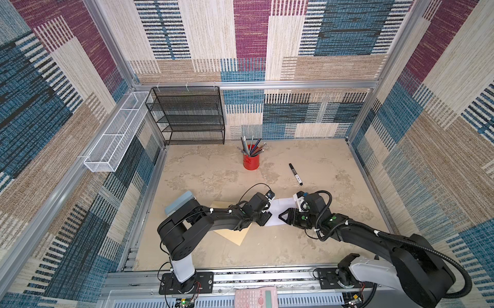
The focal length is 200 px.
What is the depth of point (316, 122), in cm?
118.1
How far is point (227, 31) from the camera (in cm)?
78.0
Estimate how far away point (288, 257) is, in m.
0.807
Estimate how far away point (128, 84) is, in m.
0.921
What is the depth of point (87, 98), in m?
0.686
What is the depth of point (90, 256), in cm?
69.5
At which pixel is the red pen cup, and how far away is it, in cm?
(250, 162), 103.6 cm
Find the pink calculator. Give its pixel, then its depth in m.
(254, 297), 0.707 m
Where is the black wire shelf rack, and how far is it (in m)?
(183, 115), 1.105 m
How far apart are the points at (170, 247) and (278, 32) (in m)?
0.853
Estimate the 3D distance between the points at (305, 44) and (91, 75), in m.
0.837
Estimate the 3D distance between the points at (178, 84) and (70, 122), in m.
0.461
